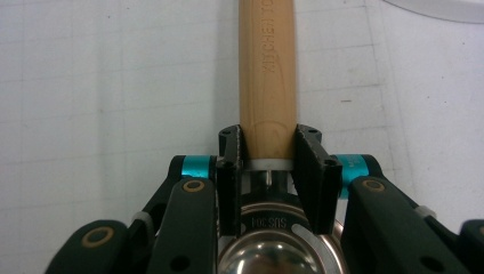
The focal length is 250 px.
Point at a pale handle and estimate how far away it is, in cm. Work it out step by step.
Location: (266, 15)
Edge pixels: (240, 79), (295, 78)
Apparent span = √((295 - 240)² + (79 - 78)²) = 55 px
Physical span ≈ 1.9 cm
Distance = focal length · physical span / apparent span = 250 · 1.9 / 55 = 8.6 cm
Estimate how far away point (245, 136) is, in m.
0.09
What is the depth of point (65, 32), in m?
0.12
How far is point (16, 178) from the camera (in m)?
0.11
